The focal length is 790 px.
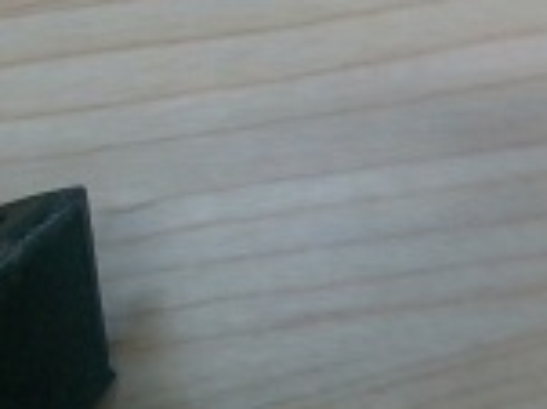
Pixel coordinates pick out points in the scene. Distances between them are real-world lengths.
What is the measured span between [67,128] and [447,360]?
0.06m

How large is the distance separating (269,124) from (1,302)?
4.9 cm

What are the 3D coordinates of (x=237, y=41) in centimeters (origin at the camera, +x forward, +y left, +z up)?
(11.8, 0.5, 2.4)

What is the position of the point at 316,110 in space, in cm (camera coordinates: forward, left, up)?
(11.2, -0.6, 1.3)

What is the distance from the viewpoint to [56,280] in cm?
8.0

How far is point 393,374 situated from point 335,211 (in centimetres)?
2.3

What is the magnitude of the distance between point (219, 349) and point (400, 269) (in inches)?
0.97

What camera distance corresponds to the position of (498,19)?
0.375 feet

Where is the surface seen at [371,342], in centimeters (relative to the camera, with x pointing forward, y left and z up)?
(9.7, -1.2, -1.7)

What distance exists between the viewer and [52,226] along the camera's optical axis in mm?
80

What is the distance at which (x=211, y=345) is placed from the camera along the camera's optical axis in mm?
100

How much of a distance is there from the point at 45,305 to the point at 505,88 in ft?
0.22

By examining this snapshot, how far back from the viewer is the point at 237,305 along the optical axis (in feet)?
0.33

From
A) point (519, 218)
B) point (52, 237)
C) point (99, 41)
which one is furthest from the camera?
point (99, 41)

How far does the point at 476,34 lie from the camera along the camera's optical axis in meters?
0.11

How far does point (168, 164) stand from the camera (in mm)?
111

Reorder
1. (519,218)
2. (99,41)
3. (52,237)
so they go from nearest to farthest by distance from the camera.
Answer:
(52,237) → (519,218) → (99,41)

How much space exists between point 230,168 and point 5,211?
0.04 meters

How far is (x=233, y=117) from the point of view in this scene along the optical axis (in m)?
0.11

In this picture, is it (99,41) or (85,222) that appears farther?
(99,41)

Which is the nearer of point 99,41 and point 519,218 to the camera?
point 519,218

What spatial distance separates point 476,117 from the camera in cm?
10.8
